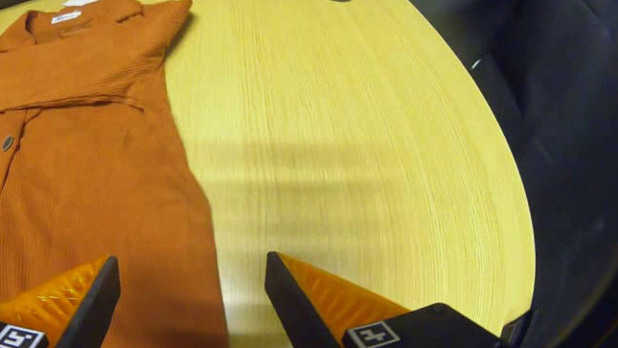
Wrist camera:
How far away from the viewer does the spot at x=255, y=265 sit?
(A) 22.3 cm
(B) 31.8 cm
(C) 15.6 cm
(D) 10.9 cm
A
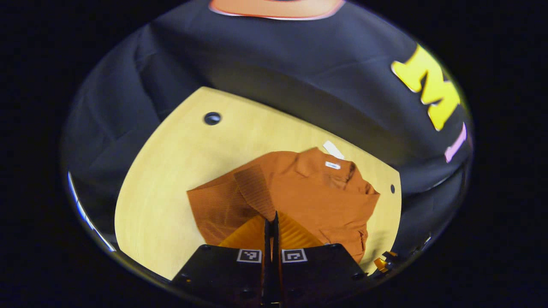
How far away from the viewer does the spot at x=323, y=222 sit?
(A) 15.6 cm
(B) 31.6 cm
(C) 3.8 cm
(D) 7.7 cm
B
